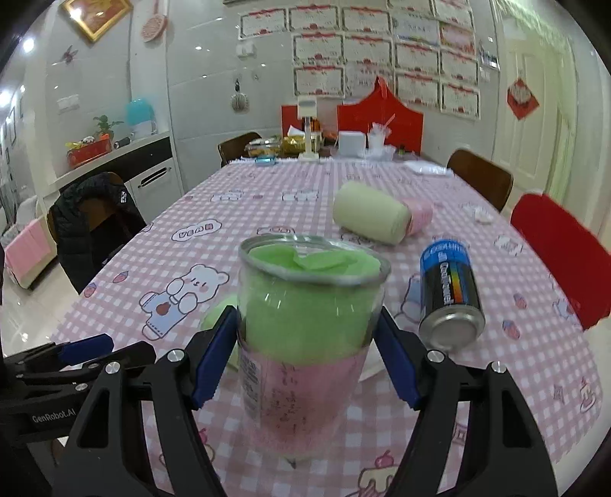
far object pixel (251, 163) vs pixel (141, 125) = Pixel (141, 125)
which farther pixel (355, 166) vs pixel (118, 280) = Pixel (355, 166)
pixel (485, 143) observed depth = 102 cm
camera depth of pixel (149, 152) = 111 cm
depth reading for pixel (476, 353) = 18 cm
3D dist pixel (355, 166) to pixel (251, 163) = 36 cm
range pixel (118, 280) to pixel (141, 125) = 137 cm
